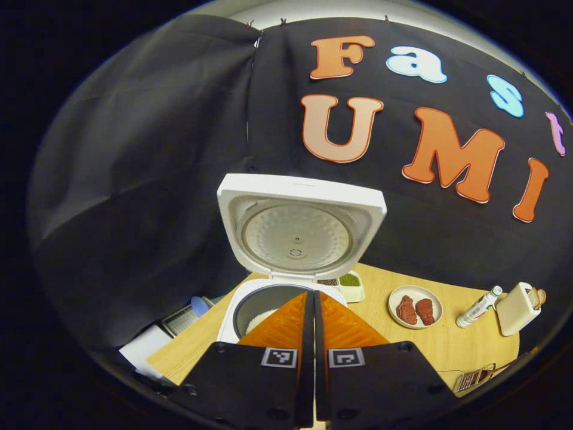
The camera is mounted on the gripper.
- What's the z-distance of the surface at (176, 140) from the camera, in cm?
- Somewhere near 55.5 centimeters.
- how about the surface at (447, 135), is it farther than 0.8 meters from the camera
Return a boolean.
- False
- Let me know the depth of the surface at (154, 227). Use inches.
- 22.9 inches, roughly.
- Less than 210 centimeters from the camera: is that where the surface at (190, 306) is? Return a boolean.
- True
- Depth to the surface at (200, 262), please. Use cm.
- Approximately 85.8 centimeters.
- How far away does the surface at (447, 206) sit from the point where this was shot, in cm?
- 48.5 centimeters from the camera.
